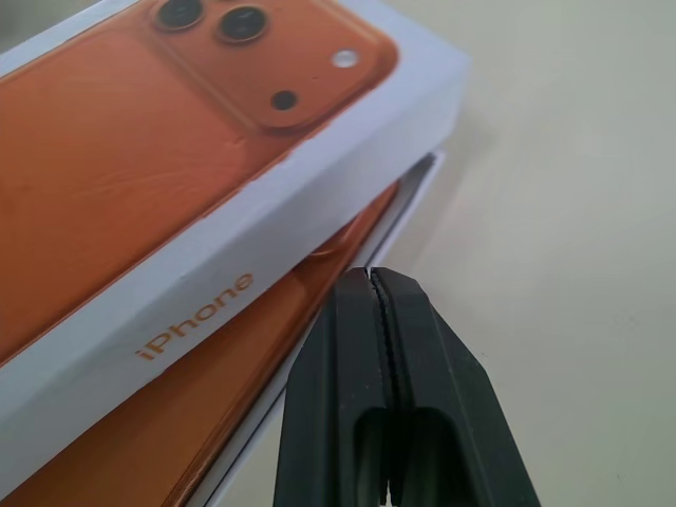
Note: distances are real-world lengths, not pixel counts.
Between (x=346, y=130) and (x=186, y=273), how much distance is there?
44 mm

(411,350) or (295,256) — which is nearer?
(411,350)

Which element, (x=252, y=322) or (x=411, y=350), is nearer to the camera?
(x=411, y=350)

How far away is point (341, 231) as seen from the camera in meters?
0.11

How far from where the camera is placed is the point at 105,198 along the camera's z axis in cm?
8.7

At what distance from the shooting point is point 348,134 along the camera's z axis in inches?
3.49

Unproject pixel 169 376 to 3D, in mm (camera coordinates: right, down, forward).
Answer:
(-37, 28, 94)

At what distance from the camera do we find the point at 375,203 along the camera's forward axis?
0.357ft

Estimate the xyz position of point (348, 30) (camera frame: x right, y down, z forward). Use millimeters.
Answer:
(4, -54, 101)

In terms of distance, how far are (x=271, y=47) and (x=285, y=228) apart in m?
0.05

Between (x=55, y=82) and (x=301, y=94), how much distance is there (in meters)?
0.06

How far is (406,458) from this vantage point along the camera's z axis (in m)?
0.06

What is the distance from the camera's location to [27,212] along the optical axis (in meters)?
0.09

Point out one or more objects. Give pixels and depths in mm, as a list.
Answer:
- white box [414, 198]: 116 mm

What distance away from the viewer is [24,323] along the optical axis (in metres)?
0.08

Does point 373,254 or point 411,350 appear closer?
point 411,350

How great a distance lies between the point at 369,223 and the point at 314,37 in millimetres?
47

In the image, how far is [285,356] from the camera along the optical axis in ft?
0.32
